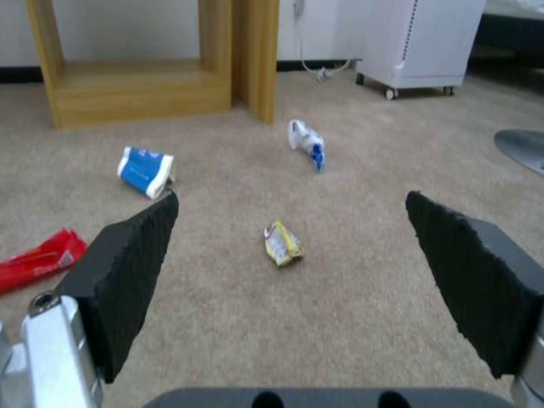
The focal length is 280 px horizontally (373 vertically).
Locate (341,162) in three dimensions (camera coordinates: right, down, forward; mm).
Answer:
(206, -94, 841)

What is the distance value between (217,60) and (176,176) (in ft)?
1.74

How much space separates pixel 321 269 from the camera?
0.51 m

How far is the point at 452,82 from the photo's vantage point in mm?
1493

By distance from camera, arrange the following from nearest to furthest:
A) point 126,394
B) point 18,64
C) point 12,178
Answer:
point 126,394 < point 12,178 < point 18,64

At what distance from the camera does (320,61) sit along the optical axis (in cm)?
179.0

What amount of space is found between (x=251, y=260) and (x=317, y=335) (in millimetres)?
160

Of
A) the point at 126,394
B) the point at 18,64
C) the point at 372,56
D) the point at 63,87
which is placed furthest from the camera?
the point at 372,56

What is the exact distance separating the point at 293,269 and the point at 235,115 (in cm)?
66.8

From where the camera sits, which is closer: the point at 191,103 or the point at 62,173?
the point at 62,173

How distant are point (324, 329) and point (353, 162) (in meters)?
0.52

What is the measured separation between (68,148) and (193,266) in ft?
1.77

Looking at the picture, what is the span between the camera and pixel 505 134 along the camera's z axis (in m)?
1.12

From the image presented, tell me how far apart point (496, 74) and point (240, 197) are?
246.3 cm

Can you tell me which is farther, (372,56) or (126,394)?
(372,56)

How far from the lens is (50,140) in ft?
2.63

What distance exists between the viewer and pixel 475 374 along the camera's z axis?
382mm

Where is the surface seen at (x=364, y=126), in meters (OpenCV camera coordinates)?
(0.358, -0.226, 1.086)

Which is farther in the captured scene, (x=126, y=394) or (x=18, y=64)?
(x=18, y=64)

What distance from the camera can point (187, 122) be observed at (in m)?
0.97

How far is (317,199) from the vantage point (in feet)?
2.22

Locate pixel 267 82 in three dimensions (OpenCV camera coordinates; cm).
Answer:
(-1.3, -31.2, 96.0)

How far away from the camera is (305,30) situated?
1.67 meters
